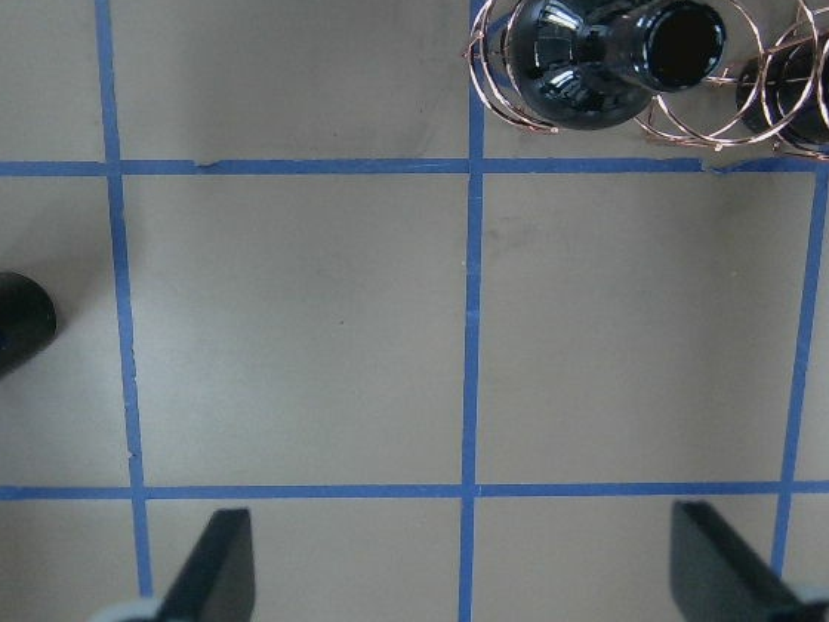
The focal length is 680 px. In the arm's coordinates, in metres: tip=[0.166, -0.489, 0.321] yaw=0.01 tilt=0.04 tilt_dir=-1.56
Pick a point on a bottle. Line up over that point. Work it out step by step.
Bottle: pixel (595, 43)
Going straight down, the gripper lands at: (424, 288)
Offset right in the picture ≈ 0.062 m
Offset up in the picture ≈ 0.127 m
Picture right, in the arm's axes = (cos(yaw), sin(yaw)) = (cos(0.01), sin(0.01)) = (1.000, 0.010)
Picture up, in the arm's axes = (-sin(yaw), cos(yaw)) = (-0.010, 1.000)
Move = offset right × picture right + offset up × picture up = 0.062 × (1.000, 0.010) + 0.127 × (-0.010, 1.000) = (0.061, 0.128) m
Goal = tip + move = (0.166, -0.489) + (0.061, 0.128) = (0.227, -0.361) m
Distance to move = √(0.061² + 0.128²) = 0.142 m
Lined up already (within 0.02 m)? 0.142 ≥ 0.02, so no
